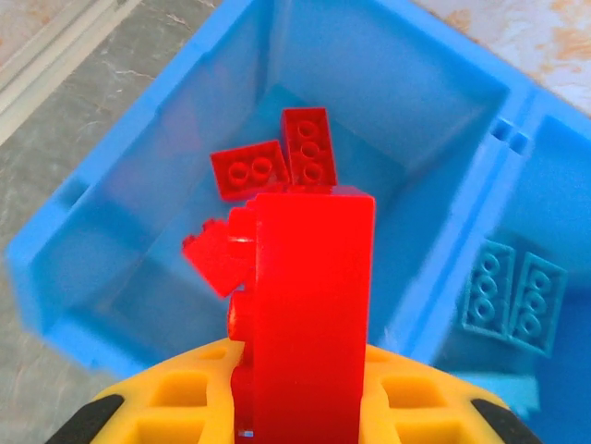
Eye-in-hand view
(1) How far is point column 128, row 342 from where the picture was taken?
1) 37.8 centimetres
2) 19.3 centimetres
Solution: 2)
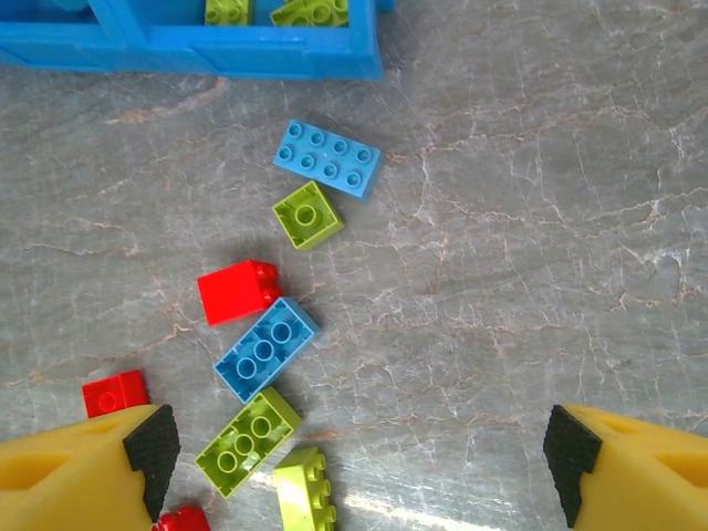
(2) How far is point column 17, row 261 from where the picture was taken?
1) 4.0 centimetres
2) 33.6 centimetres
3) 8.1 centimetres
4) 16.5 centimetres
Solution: 2)
